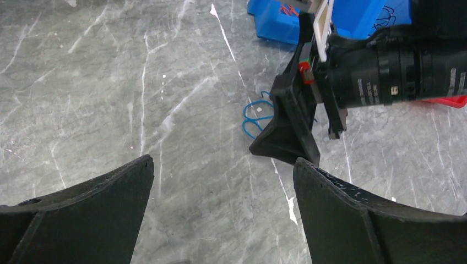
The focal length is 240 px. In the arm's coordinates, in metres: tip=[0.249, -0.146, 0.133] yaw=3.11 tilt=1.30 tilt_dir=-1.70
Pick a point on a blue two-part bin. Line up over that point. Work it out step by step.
Blue two-part bin: pixel (356, 13)
Going straight down, the gripper lands at: (187, 190)
Error right in the image: about 0.205 m
Error up in the image: about 0.251 m
Image right, in the arm's axes = (cos(yaw), sin(yaw)) = (cos(3.11), sin(3.11)) = (-1.000, 0.032)
Image up, in the arm's axes = (-sin(yaw), cos(yaw)) = (-0.032, -1.000)
Move = error right * image right + error up * image up = 0.205 * (-1.000, 0.032) + 0.251 * (-0.032, -1.000) = (-0.213, -0.244) m
New position = tip + move = (0.249, -0.146) + (-0.213, -0.244) = (0.036, -0.390) m
Distance to move = sqrt((-0.213)^2 + (-0.244)^2) = 0.324 m
Lined up before the move (within 0.02 m)? 0.324 >= 0.02, so no
